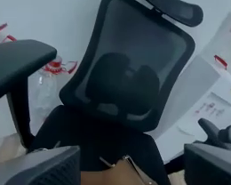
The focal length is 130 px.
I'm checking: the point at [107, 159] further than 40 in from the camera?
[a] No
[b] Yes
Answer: [a] No
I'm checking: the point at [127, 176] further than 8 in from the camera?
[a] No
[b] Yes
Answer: [b] Yes
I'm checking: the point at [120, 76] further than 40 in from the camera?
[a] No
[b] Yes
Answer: [a] No
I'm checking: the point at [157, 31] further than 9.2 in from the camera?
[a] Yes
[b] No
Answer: [a] Yes
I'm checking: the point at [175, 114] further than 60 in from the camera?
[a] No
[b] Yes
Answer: [a] No
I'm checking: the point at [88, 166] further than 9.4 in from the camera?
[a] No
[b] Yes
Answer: [b] Yes
